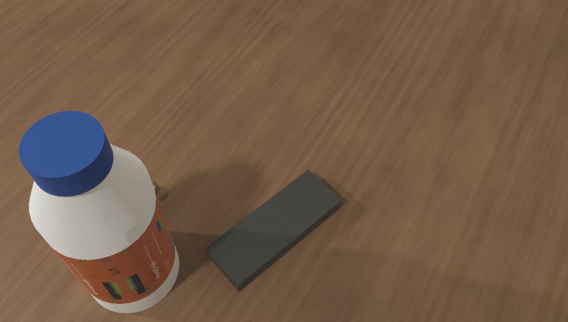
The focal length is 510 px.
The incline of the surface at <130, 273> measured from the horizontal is 90 degrees.
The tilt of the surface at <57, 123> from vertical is 90 degrees.
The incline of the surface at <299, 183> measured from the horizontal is 0 degrees.
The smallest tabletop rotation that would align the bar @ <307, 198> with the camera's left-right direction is 42 degrees.
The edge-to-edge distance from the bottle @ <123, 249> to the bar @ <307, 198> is 0.016m.
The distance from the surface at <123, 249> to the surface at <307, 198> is 0.118m.
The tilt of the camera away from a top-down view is 34 degrees.
